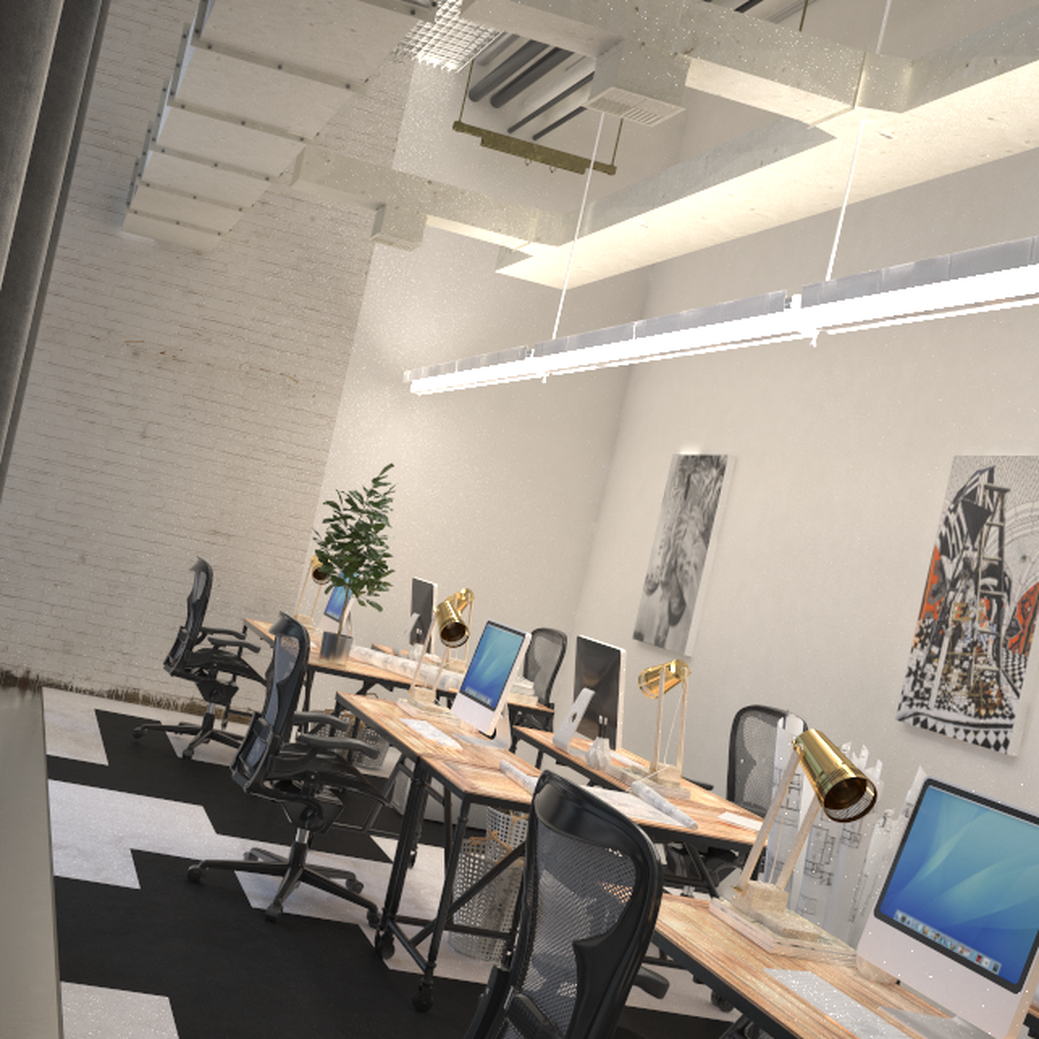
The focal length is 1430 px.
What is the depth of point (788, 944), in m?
3.39
